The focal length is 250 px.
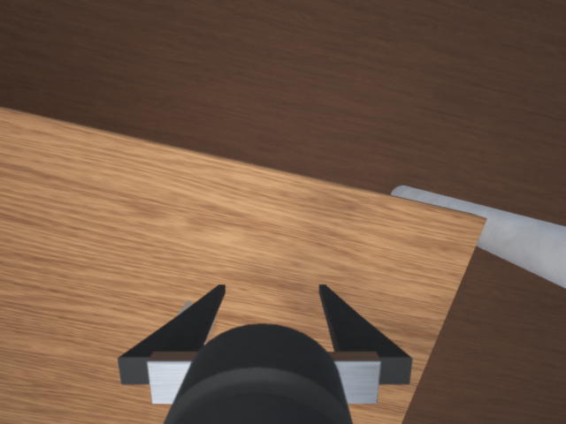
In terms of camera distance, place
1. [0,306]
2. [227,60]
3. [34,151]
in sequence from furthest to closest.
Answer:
[227,60], [0,306], [34,151]

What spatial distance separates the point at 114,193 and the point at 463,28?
1.137 m

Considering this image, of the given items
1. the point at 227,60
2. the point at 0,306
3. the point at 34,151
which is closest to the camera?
the point at 34,151

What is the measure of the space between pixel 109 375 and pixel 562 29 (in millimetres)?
1519

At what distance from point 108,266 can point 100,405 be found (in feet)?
0.718

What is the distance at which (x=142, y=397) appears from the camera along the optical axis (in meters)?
0.353

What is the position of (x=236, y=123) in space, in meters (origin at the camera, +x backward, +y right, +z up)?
(-0.915, -0.169, 0.324)

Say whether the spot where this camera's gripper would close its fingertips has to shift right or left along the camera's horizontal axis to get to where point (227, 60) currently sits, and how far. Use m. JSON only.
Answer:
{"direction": "left", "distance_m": 0.184}

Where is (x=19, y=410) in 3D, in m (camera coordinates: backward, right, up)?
(-0.361, -0.379, -0.285)

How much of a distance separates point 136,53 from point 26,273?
0.857 meters

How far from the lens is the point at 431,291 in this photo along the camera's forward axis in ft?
1.024

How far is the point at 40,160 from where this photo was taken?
28.2 centimetres

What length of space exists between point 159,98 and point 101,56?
0.766 ft

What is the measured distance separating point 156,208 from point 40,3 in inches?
43.45

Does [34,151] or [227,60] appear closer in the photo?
[34,151]

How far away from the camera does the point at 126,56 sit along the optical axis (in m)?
0.871

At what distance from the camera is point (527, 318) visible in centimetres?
107.7

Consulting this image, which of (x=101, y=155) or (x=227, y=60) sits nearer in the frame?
(x=101, y=155)

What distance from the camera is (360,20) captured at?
0.839 meters

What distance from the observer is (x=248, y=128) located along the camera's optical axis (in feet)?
3.015

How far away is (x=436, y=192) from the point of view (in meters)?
0.962

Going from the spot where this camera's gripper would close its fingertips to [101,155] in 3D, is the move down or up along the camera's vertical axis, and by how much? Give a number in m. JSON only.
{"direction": "up", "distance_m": 0.113}

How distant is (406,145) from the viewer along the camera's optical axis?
925 mm

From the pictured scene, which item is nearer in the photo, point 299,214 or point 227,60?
point 299,214

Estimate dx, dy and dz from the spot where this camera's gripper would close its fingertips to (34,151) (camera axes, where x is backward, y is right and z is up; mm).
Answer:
(-114, -270, 118)

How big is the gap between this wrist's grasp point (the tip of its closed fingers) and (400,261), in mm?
203

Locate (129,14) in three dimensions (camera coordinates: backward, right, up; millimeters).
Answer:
(-843, -515, 663)
